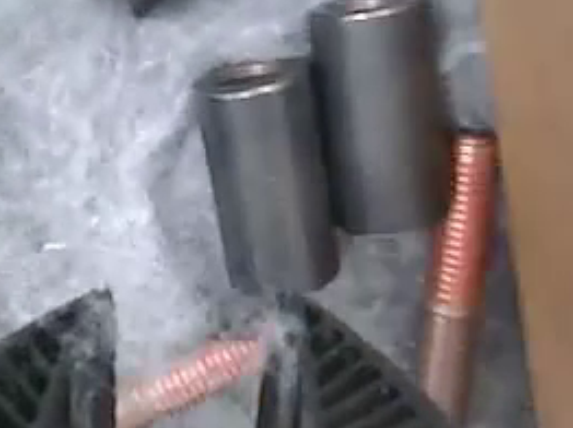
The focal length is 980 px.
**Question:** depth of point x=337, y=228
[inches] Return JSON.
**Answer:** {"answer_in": 6.2}

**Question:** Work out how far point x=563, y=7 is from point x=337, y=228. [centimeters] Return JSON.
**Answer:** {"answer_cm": 5.2}

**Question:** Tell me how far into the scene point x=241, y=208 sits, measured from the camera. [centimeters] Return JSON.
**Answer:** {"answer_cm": 14.7}

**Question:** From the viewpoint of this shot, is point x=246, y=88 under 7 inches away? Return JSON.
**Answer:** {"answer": true}

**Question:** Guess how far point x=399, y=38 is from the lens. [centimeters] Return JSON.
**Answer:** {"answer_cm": 14.2}

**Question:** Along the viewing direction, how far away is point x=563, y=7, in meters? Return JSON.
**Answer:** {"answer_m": 0.120}

